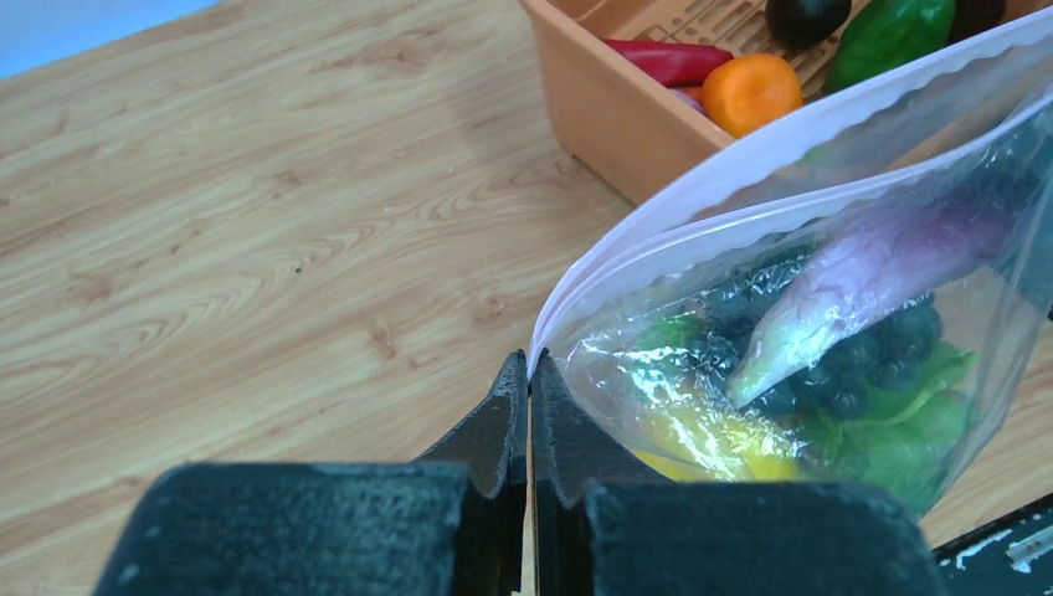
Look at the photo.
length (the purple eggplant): 9.6 cm.
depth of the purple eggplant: 17.8 cm.
